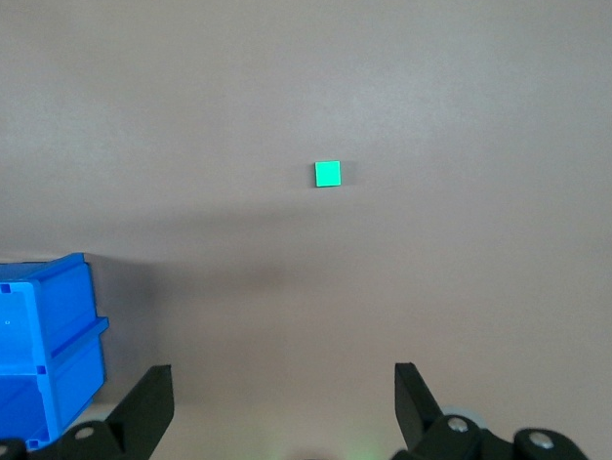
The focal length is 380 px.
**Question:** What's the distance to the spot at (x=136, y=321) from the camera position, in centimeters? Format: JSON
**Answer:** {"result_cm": 65.6}

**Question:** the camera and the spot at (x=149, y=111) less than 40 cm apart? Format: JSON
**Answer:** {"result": false}

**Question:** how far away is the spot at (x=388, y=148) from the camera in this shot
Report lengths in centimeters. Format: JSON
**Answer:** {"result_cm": 57.0}

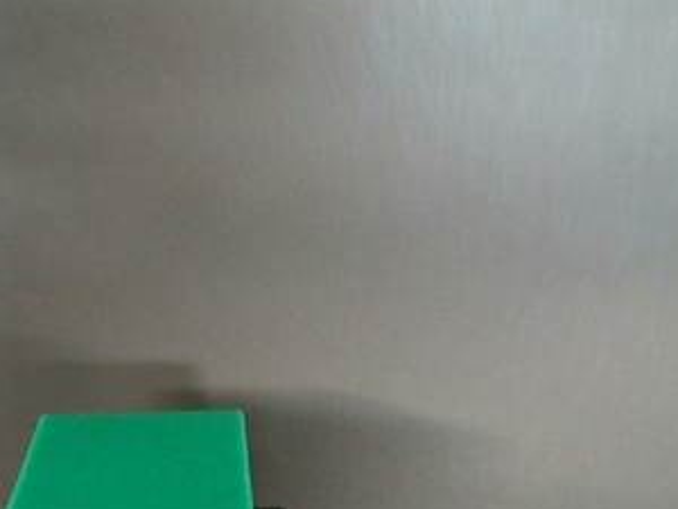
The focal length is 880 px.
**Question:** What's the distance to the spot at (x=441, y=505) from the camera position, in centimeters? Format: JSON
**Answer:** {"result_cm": 18.1}

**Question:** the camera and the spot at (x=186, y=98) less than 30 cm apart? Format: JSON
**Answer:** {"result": true}

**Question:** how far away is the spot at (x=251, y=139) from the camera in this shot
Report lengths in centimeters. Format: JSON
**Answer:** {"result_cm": 15.6}

